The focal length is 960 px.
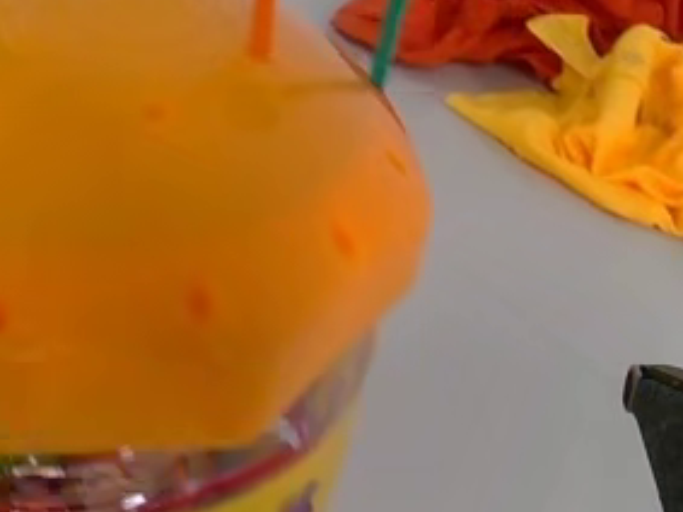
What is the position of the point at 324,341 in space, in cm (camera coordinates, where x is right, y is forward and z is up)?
(-0.3, 15.9, -1.4)

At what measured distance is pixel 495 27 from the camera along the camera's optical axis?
700 millimetres

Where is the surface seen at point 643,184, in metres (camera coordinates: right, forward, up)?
(0.181, 0.599, 0.042)

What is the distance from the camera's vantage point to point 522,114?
2.057 feet

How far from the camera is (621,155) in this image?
61.1cm

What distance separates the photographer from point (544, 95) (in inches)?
27.57

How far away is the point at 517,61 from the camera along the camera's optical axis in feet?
2.387

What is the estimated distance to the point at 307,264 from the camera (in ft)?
0.501

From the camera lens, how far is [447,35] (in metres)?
0.685

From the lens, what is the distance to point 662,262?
554 millimetres

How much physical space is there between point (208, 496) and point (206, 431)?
0.080ft

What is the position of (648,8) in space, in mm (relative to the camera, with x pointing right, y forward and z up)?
(233, 765, 189)

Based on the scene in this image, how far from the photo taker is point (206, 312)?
143mm
